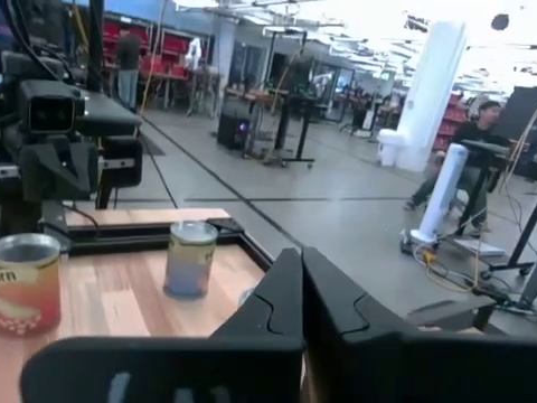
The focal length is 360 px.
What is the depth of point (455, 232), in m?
3.333
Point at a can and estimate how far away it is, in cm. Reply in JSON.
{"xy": [22, 253], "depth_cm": 39.4}
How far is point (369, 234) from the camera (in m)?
3.278
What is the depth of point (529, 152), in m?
2.738
